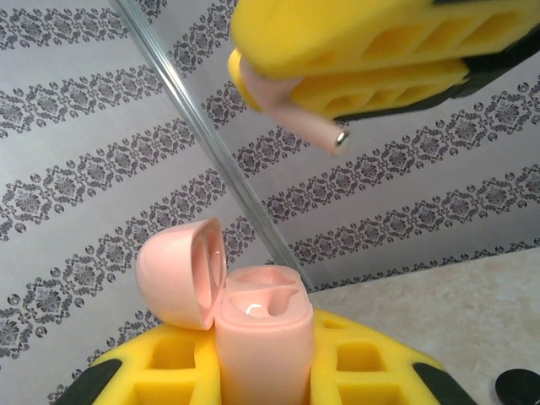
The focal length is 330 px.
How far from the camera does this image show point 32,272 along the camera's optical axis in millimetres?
460

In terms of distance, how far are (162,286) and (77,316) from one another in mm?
510

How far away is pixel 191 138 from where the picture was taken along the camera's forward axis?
0.772 meters

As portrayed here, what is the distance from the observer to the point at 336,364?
61mm

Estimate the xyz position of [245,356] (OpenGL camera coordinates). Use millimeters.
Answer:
(-3, -27, -60)

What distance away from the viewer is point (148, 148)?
2.204 feet

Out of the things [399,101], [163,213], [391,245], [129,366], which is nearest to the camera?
[129,366]

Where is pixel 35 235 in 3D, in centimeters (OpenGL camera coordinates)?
(-33.2, -4.4, -47.7)

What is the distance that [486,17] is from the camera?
0.062 meters

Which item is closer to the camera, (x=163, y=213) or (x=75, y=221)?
(x=75, y=221)

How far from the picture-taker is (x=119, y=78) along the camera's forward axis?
675mm

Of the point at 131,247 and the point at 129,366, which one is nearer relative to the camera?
the point at 129,366

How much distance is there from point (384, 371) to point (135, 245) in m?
0.581

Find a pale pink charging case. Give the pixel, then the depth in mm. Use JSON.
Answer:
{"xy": [263, 337], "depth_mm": 59}

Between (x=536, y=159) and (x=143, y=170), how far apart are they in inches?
26.89

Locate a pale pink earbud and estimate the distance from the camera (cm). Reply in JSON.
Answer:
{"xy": [291, 110], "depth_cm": 7.5}

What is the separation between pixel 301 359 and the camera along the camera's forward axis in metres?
0.061

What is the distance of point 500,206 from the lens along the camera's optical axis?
0.580 meters

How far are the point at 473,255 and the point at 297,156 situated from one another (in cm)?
40.0
